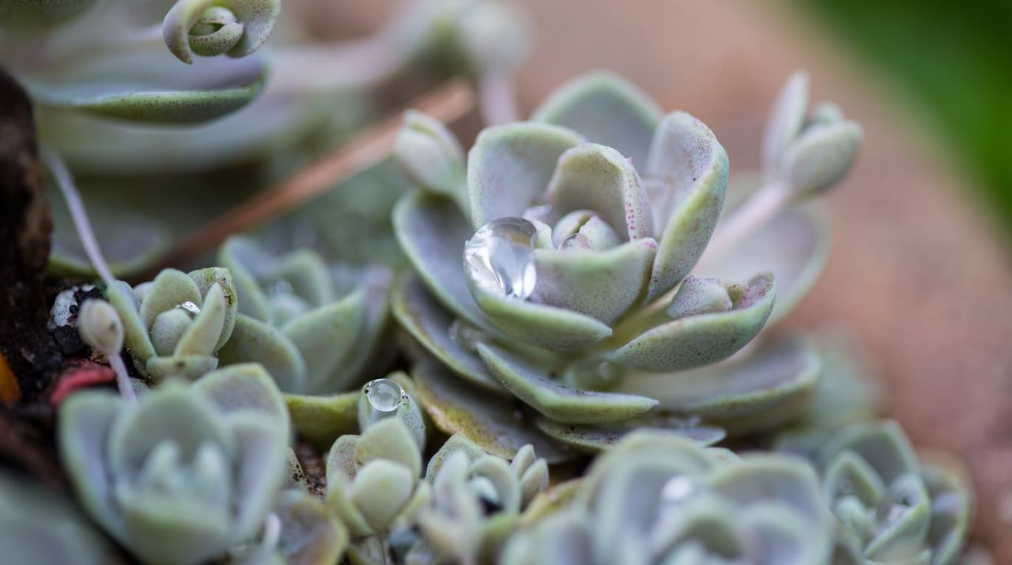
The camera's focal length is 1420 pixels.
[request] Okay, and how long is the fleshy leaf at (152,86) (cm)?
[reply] 1.6 centimetres
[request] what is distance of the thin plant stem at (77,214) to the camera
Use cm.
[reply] 9.6 centimetres
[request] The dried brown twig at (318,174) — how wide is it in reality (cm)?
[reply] 0.2 centimetres
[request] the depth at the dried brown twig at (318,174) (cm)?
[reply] 11.6 centimetres
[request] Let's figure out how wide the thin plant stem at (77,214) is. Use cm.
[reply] 0.1 centimetres
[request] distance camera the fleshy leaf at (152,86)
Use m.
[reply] 0.103 metres
